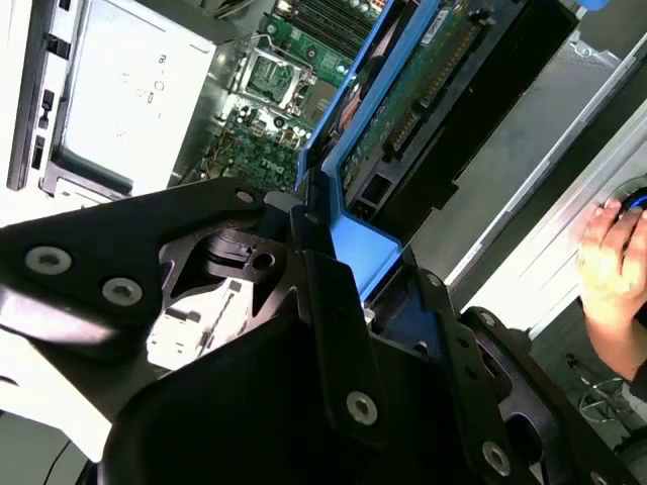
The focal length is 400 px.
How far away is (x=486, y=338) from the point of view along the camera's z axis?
0.381ft

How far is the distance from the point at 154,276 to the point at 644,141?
0.553 m

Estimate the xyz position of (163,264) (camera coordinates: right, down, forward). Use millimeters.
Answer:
(-35, 5, 88)

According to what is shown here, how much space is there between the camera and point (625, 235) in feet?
1.465

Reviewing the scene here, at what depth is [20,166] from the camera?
276mm

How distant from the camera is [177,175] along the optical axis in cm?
32.5

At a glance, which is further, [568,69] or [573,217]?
[573,217]

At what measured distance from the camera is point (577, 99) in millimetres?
286

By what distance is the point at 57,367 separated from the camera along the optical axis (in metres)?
0.063

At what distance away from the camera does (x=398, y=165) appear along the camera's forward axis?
0.418ft

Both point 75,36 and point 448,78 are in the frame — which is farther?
point 75,36

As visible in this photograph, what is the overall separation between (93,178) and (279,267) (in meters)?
0.245

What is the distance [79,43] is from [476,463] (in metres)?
0.303

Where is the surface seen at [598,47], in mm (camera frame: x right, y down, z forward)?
(179, -124, 255)

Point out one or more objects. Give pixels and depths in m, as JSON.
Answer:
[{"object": "disk", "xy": [425, 81], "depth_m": 0.121}]

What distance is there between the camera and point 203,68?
25.9cm

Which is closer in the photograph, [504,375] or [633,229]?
[504,375]

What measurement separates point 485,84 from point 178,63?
0.700 feet
